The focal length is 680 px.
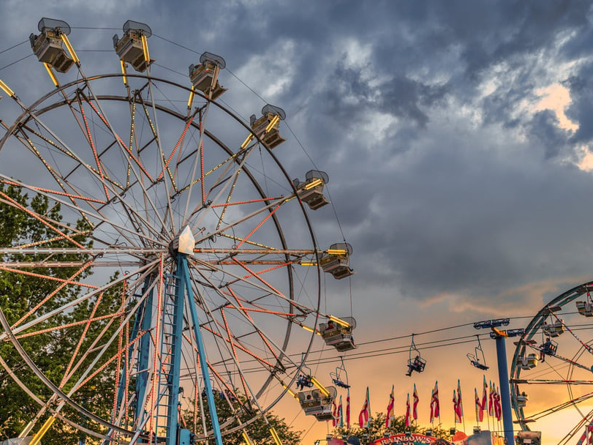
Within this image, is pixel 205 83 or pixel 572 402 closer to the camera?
pixel 205 83

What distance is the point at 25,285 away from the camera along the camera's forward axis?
95.4 ft

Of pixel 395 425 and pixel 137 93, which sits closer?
pixel 137 93

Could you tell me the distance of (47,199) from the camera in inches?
1249

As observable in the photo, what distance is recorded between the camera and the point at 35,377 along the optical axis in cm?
2630

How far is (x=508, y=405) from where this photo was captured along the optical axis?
27335 millimetres

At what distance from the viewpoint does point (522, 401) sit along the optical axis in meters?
33.2

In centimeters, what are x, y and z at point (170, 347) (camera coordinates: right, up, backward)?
(-372, -370, -2024)

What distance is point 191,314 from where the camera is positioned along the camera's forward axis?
20289 millimetres

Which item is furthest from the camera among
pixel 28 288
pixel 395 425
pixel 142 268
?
pixel 395 425

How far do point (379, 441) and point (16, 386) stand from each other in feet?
54.1

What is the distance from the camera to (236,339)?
22.8 meters

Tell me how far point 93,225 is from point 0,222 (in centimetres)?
939

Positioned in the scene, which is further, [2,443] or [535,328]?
[535,328]

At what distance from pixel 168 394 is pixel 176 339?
5.11 ft

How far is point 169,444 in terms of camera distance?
1884 cm

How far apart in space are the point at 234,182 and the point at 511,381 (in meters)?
18.9

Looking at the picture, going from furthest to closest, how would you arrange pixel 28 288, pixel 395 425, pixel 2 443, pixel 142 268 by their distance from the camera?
1. pixel 395 425
2. pixel 28 288
3. pixel 142 268
4. pixel 2 443

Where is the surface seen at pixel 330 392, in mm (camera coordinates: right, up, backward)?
(1190, -6004, -23978)

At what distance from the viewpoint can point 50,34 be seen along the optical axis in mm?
19921

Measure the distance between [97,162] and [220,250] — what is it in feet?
15.4

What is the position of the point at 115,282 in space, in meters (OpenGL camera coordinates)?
(-5.29, -1.76, -19.97)

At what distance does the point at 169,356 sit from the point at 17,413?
1033 cm
